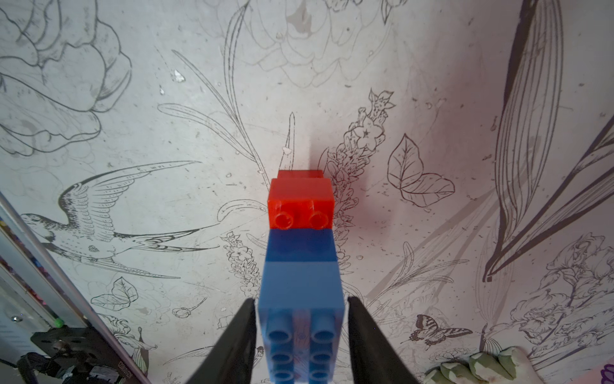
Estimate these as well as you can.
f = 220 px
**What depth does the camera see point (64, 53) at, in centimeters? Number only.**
11.9

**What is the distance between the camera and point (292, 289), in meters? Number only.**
0.084

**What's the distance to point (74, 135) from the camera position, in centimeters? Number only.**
14.2

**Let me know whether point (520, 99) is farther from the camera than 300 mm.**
No

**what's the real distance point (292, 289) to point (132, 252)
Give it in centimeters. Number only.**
18.9

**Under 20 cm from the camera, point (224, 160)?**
Yes

